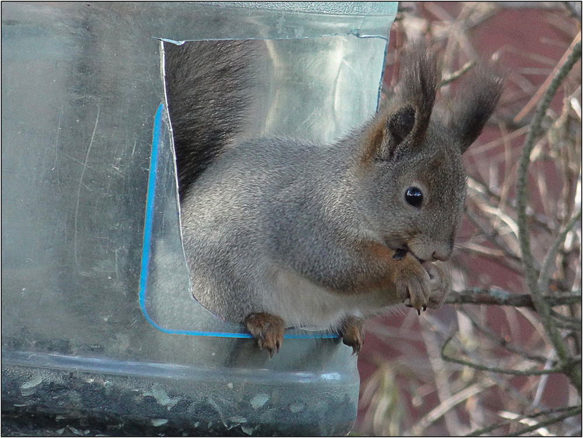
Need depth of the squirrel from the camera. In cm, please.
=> 63.8 cm
